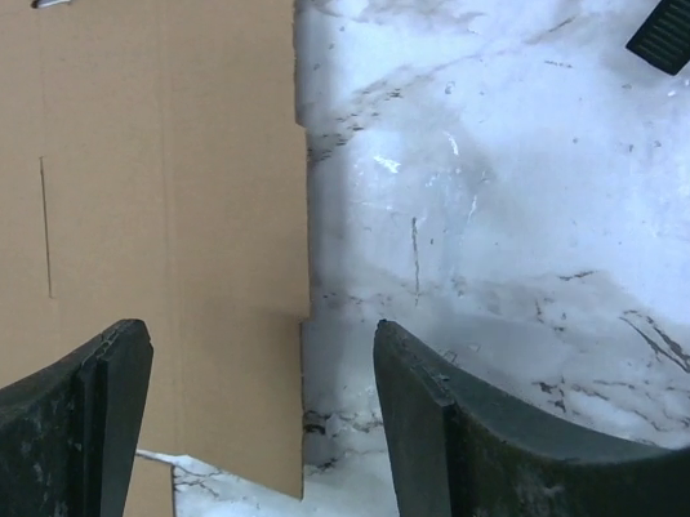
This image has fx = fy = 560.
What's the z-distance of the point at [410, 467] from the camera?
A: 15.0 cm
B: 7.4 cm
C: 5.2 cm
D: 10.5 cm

D

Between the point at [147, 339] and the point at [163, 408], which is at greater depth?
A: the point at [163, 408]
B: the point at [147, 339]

A

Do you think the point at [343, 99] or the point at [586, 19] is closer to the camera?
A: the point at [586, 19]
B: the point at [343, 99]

A

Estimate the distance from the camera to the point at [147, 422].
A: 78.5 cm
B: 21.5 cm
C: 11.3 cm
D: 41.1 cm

B

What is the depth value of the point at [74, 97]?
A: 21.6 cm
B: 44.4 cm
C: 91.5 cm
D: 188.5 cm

A

